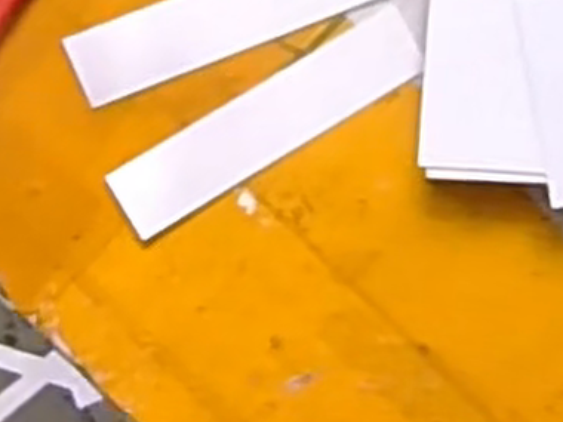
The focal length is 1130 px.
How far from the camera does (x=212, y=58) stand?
0.295 m

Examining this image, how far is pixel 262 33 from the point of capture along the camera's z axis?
0.976ft

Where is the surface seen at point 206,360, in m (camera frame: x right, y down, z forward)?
(-0.020, 0.039, 0.297)

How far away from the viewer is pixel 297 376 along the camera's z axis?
30.0cm

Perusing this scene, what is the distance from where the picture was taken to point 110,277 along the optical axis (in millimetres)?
293

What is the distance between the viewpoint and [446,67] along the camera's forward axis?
0.965ft

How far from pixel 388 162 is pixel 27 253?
0.098m

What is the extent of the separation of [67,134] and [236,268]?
0.056 meters

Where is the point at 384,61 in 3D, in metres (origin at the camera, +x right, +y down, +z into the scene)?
(0.027, -0.040, 0.301)

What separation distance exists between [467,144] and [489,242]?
2.9 cm

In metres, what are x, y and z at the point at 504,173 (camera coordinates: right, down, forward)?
(0.057, -0.010, 0.296)

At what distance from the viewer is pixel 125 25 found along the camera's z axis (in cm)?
29.2

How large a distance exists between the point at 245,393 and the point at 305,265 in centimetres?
3.7

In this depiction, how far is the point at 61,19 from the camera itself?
28.9 cm

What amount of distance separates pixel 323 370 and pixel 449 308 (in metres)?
0.038

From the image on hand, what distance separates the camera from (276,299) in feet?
0.984

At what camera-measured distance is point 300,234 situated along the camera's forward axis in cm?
30.0
